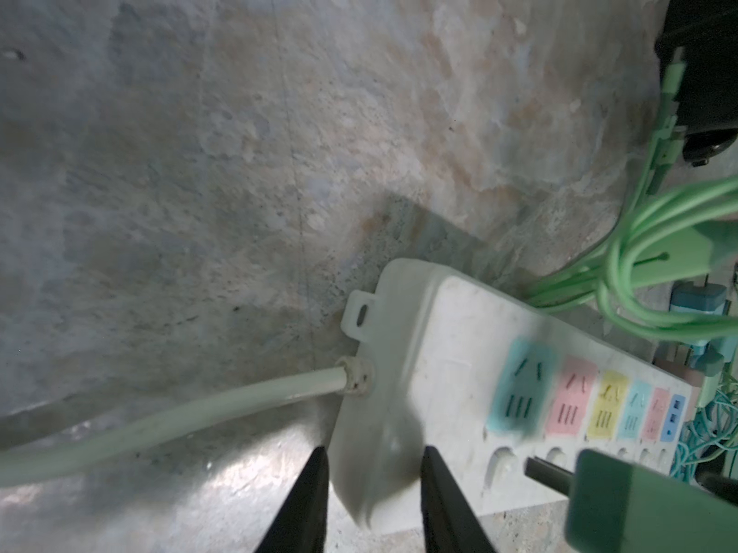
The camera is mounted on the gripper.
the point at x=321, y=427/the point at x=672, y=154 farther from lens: The point at x=672, y=154
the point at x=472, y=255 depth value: 13.8 centimetres
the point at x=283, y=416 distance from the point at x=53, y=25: 10.5 centimetres
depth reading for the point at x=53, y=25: 6.5 centimetres
